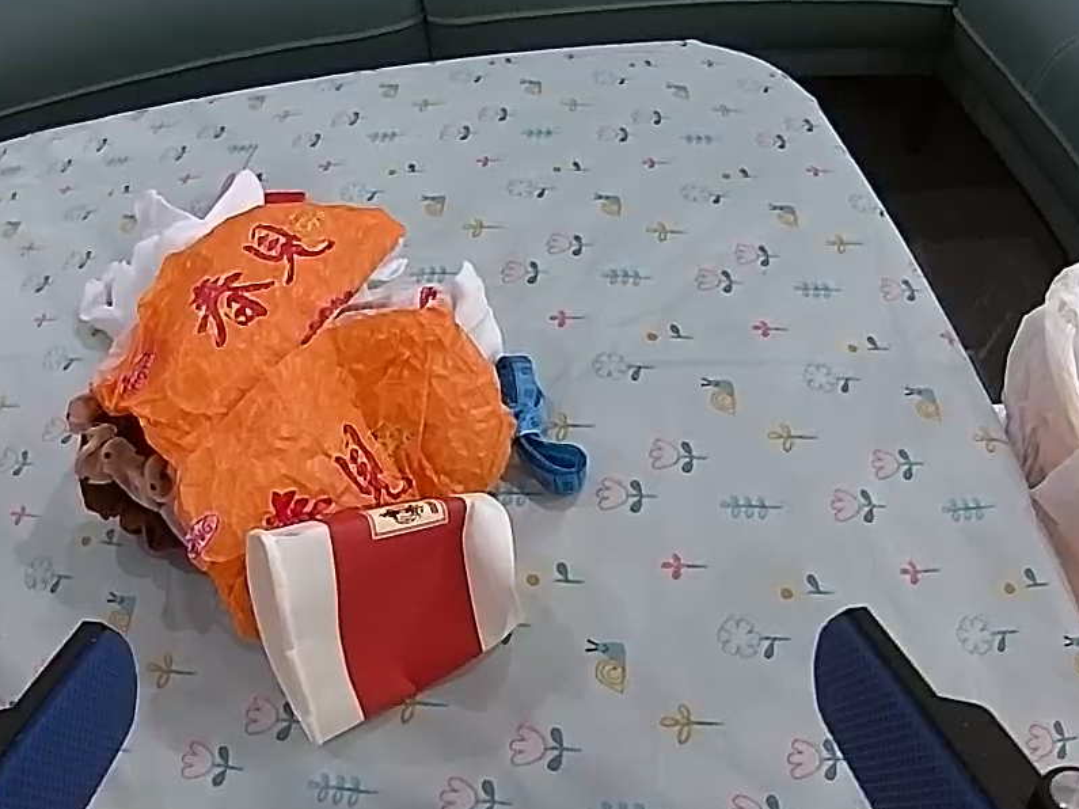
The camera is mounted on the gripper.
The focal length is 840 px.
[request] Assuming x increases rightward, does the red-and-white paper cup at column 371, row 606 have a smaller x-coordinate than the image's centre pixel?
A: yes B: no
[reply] A
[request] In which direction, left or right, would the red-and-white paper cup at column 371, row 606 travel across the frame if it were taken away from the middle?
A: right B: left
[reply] B
